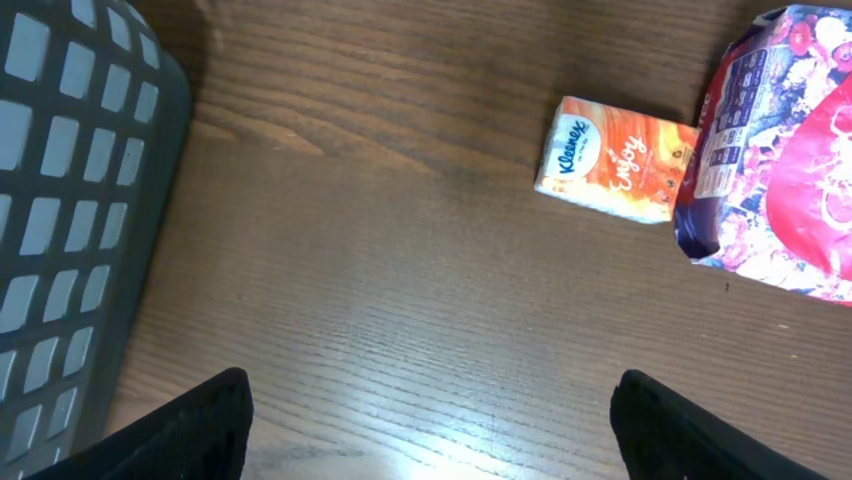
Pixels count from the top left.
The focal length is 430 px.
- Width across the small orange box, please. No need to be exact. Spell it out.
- seventy-three millimetres
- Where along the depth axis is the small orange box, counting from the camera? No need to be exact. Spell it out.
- two hundred thirty millimetres
